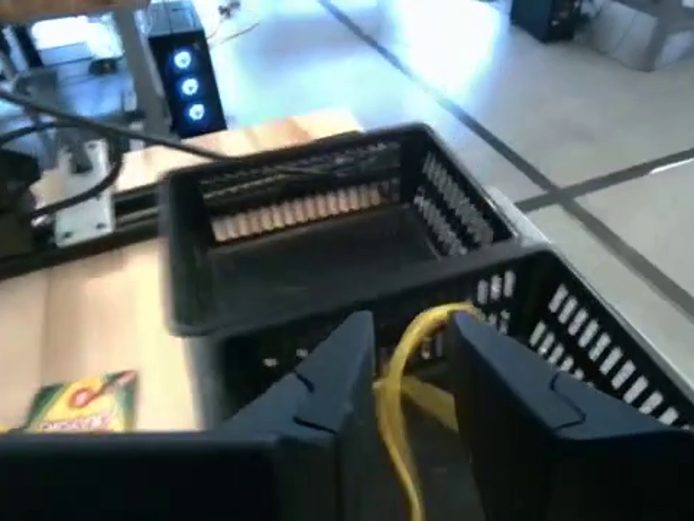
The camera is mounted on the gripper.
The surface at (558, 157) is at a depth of 189 cm.
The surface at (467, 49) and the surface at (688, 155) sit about 133 cm from each other.
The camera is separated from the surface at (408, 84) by 238 cm.
